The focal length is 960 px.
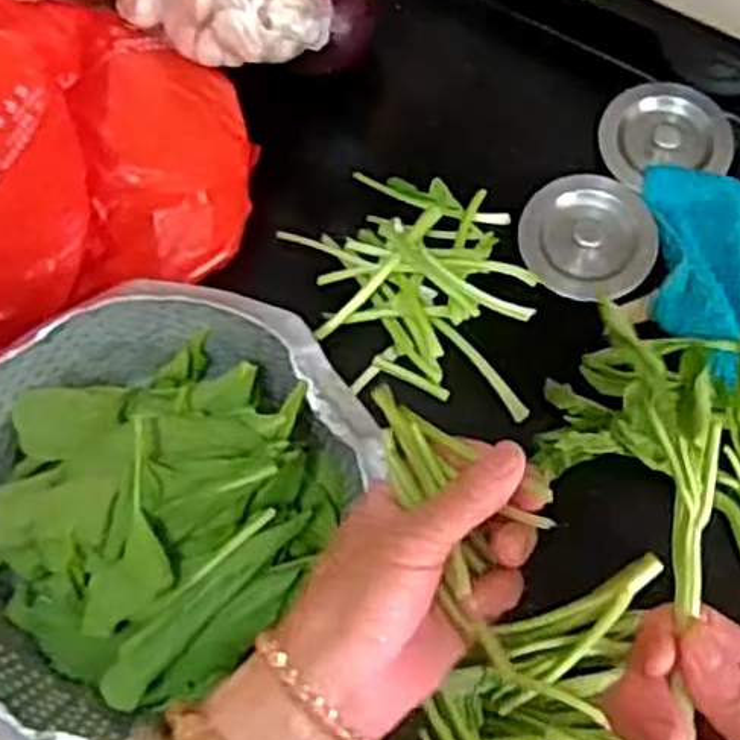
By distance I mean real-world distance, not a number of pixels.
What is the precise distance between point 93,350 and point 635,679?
0.344 meters

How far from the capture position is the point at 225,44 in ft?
1.781

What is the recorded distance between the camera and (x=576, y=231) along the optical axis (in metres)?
0.617

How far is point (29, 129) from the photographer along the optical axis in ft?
1.533

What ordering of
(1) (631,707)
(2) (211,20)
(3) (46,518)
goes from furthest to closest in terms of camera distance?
1. (2) (211,20)
2. (3) (46,518)
3. (1) (631,707)

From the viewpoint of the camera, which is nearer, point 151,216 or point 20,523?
point 20,523

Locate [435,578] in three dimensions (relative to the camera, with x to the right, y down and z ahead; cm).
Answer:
(2.6, 8.2, 38.1)

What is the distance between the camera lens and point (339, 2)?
2.045 feet

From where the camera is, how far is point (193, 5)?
0.533 m

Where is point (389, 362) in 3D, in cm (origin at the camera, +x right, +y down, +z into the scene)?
(1.3, -0.5, 60.0)

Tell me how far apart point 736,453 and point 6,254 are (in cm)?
41.8

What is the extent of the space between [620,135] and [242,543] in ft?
1.229

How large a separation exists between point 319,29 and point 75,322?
0.693 ft

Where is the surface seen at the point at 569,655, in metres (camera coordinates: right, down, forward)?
(0.108, 0.154, 0.519)

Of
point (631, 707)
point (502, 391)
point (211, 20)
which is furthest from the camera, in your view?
point (502, 391)

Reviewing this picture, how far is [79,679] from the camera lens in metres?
0.529

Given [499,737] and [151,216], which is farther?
[151,216]

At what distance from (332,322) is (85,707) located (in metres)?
0.252

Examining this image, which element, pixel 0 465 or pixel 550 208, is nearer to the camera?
pixel 0 465

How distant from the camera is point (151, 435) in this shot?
19.50 inches

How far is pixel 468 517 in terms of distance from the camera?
1.259ft

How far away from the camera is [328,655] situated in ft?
1.199

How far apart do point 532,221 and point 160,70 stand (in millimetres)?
250
